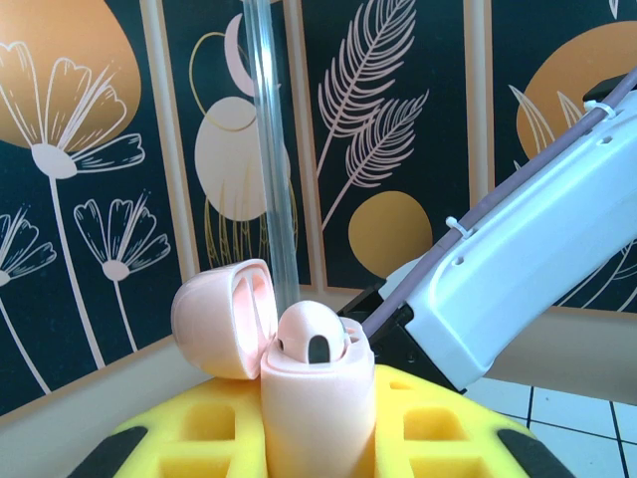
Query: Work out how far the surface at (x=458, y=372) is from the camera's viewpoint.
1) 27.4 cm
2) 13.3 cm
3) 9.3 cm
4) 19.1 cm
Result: 4
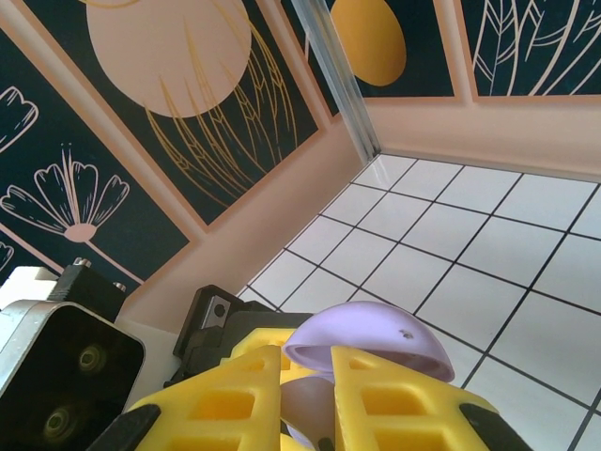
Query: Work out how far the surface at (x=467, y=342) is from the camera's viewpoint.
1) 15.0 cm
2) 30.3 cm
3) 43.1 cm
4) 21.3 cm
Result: 3
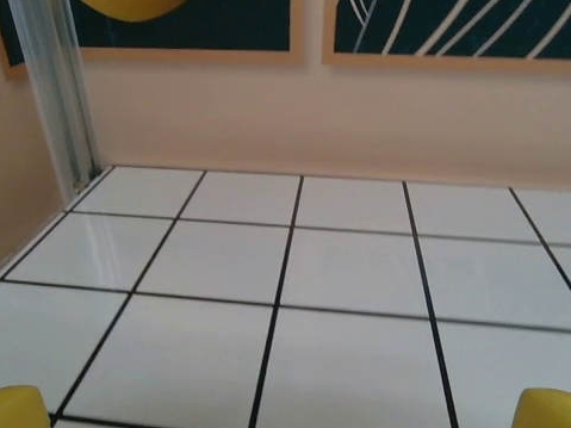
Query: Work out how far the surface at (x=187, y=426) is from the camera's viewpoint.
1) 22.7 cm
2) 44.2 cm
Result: 1
